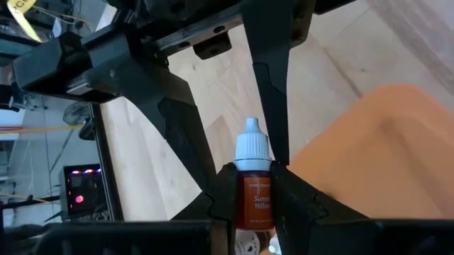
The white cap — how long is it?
Roughly 2.5cm.
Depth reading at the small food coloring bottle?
That's 9.0cm.
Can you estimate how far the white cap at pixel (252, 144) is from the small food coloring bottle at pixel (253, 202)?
2.4cm or so.
